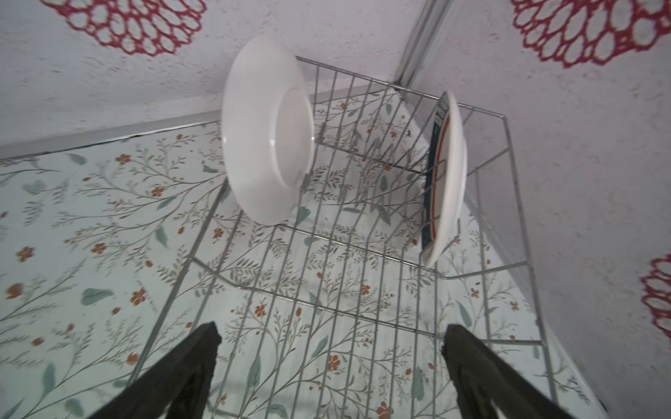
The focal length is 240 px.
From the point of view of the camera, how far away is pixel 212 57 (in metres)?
0.365

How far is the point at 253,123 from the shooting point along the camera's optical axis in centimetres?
21.7

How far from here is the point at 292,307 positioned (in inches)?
11.90

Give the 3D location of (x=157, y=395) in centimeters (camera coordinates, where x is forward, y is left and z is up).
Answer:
(6.3, 4.8, -4.7)

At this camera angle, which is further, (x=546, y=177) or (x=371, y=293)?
(x=546, y=177)

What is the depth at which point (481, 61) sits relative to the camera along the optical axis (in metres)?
0.395

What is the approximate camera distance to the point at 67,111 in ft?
1.126

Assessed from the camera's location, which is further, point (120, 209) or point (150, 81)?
point (150, 81)

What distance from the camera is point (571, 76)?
0.991 ft

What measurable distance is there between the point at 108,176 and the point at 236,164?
0.260 m

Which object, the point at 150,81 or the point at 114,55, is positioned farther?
the point at 150,81

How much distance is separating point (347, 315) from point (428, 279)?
0.130 metres

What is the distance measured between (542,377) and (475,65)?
1.487 feet

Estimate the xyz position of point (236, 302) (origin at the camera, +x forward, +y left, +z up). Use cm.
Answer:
(29.5, 12.3, -10.8)

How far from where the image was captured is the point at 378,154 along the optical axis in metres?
0.426

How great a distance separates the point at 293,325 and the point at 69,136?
428 mm

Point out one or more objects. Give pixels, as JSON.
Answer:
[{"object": "teal-rimmed plate", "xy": [445, 174]}]

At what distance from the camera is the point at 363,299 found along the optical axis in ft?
1.055
